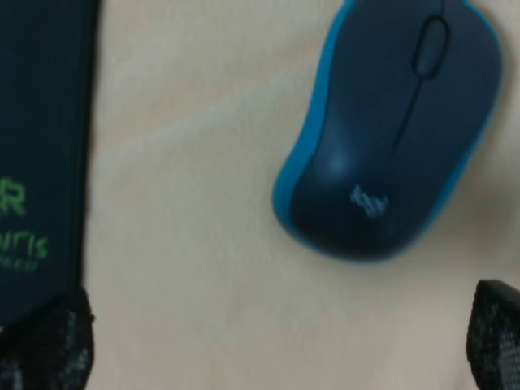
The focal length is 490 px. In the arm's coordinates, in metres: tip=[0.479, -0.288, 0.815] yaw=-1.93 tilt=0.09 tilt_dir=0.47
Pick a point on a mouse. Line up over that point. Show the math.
Mouse: at (407, 93)
Spot straight below the gripper: (282, 232)
Offset right in the image ≈ 0.036 m
Offset up in the image ≈ 0.050 m
Image right, in the arm's axes = (cos(yaw), sin(yaw)) = (cos(-1.93), sin(-1.93)) = (-0.352, -0.936)
Image up, in the arm's axes = (-sin(yaw), cos(yaw)) = (0.936, -0.352)
Move = offset right * image right + offset up * image up = 0.036 * (-0.352, -0.936) + 0.050 * (0.936, -0.352) = (0.034, -0.051) m
New position = tip + move = (0.479, -0.288) + (0.034, -0.051) = (0.513, -0.339) m
Length of the move = sqrt(0.034^2 + (-0.051)^2) = 0.061 m
Already lined up (within 0.02 m)? 0.061 >= 0.02, so no
